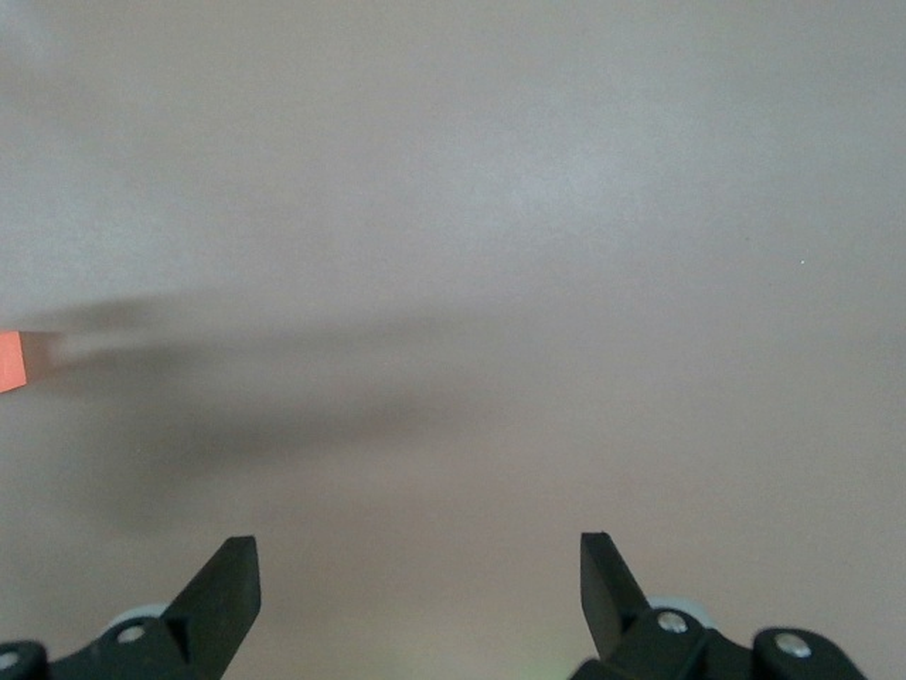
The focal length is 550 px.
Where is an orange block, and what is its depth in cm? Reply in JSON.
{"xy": [10, 340], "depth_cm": 61.3}
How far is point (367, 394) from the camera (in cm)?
62.4
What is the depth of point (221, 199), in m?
0.589
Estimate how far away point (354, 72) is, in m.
0.561
